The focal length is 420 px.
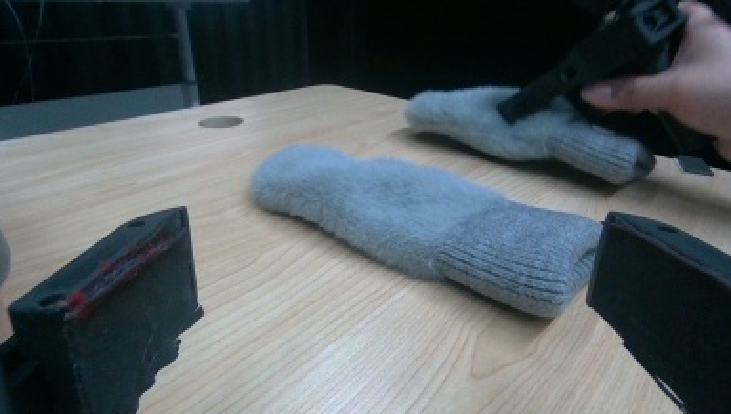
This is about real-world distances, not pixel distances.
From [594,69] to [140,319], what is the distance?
12.81 inches

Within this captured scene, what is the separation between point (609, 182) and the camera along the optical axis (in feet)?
1.155

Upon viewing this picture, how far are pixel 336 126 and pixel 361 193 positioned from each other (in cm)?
23.5

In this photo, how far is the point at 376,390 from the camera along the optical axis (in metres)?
0.158

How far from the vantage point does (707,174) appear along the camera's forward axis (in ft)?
1.220

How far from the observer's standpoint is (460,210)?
9.34 inches

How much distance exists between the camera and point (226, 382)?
0.516ft

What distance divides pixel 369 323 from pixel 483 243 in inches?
2.63

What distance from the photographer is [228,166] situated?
35.4 centimetres

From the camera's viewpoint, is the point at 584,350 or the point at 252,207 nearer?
the point at 584,350

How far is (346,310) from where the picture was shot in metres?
0.198

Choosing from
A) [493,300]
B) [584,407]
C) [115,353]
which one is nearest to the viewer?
[115,353]

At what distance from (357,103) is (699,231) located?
1.328 ft

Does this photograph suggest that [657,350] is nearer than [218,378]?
Yes

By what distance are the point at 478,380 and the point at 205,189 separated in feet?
0.777

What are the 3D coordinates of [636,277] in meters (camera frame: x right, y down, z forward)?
(0.053, 0.014, 0.083)

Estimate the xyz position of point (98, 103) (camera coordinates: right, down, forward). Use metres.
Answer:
(-0.680, -0.262, 1.030)

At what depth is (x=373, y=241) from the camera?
0.759 feet

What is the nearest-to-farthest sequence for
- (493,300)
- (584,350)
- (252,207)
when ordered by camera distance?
(584,350), (493,300), (252,207)

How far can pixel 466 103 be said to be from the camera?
394mm

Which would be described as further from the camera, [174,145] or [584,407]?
[174,145]

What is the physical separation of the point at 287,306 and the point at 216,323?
0.108 feet

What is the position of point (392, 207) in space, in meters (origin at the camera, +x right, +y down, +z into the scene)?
(0.015, 0.000, 0.243)
